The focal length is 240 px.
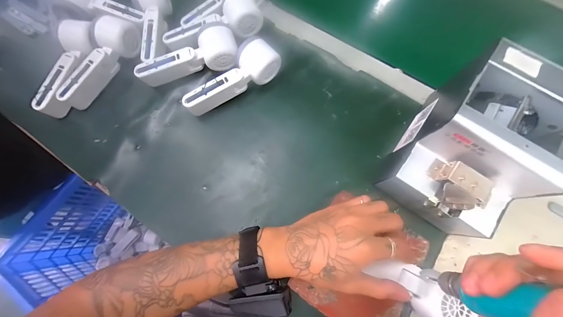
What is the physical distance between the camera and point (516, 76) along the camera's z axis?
0.242 m

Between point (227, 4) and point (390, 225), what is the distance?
1.331 ft

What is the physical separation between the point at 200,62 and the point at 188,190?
0.682 ft

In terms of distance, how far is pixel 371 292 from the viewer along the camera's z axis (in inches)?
9.98

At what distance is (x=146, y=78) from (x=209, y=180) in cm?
19.7

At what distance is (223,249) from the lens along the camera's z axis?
0.895 feet

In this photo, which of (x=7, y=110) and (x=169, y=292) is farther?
(x=7, y=110)

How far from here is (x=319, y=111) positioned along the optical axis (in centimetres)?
39.7

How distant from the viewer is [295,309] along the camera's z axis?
1.060 feet

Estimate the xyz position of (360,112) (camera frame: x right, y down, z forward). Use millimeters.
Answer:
(132, -76, 393)

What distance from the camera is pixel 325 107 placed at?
0.398m

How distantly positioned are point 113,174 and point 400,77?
497 millimetres

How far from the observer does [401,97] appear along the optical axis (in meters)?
0.388

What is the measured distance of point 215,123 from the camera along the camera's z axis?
1.291 feet

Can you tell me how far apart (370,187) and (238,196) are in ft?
0.660

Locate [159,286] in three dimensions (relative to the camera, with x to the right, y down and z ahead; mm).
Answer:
(-133, 139, 258)

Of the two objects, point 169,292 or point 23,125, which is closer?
point 169,292

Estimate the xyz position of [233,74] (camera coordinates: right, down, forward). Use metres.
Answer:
(-0.075, -0.130, 0.369)

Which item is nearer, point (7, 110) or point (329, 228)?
point (329, 228)

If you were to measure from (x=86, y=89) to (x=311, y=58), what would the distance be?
370 mm

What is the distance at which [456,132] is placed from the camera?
0.248 meters
